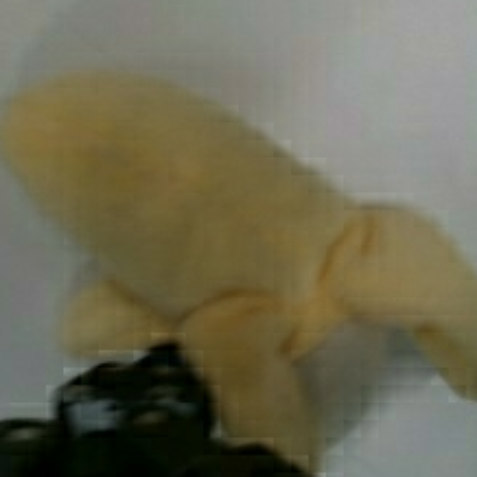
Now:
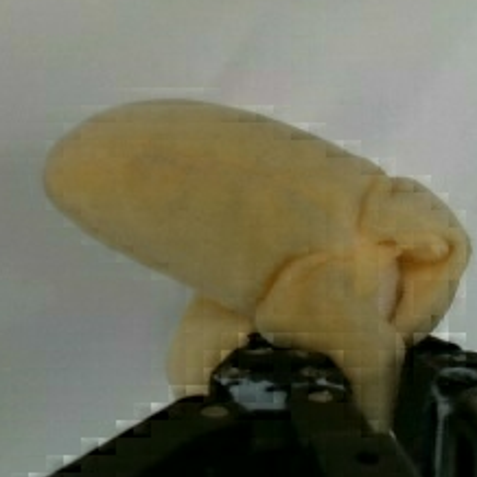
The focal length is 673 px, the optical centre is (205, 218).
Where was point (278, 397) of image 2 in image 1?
on the gripper
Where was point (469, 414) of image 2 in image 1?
on the gripper
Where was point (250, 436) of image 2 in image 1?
on the gripper
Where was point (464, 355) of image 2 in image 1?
on the gripper
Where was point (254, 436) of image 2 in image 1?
on the gripper
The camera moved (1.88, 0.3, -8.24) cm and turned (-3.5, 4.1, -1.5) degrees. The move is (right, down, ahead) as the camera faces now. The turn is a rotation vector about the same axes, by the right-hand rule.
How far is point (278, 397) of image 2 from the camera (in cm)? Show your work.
Same point in image 1: it moves with the camera, so can't triangulate
Depth ≈ 11.3 cm
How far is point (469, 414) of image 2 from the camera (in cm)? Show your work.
Same point in image 1: it moves with the camera, so can't triangulate
Depth ≈ 11.9 cm
